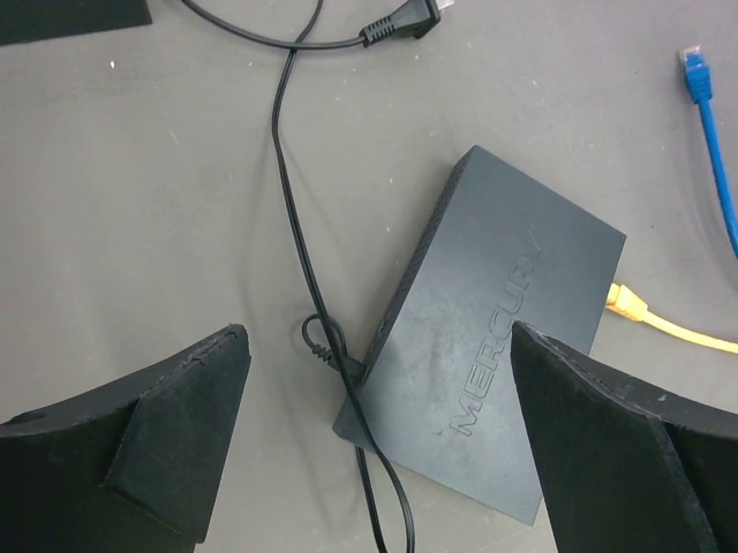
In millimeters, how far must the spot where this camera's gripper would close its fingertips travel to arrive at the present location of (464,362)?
74

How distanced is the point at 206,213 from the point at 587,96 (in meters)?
0.24

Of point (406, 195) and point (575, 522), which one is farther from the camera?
point (406, 195)

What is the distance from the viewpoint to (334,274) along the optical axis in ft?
0.75

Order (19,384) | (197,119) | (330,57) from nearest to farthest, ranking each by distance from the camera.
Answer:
(19,384) → (197,119) → (330,57)

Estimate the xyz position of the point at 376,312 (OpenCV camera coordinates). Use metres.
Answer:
(0.001, 0.018, 0.230)

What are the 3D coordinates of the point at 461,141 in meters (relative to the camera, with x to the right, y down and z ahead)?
(0.050, -0.079, 0.260)

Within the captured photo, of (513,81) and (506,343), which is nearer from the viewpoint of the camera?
(506,343)

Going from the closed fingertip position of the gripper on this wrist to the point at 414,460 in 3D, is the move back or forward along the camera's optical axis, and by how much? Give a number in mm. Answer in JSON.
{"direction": "forward", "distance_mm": 46}

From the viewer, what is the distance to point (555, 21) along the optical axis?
292mm

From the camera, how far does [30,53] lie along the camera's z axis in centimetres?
21.5

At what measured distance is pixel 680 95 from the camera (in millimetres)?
304

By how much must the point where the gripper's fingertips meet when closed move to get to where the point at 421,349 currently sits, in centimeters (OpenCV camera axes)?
(2.0, 1.4, 5.6)

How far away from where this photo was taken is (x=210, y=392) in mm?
118

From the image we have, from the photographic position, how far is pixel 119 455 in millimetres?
78

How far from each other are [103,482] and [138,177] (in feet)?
0.59

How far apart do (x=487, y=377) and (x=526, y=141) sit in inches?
5.79

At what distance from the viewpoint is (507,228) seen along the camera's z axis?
22.6 centimetres

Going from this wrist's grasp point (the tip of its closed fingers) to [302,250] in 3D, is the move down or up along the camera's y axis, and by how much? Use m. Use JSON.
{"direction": "up", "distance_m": 0.033}

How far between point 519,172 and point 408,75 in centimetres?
8.8

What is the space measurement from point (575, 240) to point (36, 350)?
10.26 inches

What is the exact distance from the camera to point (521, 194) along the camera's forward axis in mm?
231

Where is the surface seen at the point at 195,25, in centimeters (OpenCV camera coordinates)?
(-9.5, -13.3, 23.6)

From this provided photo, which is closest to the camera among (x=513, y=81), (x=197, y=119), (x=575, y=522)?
(x=575, y=522)

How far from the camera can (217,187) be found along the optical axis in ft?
0.73

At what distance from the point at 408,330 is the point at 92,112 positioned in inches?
7.30

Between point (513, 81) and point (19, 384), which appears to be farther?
point (513, 81)
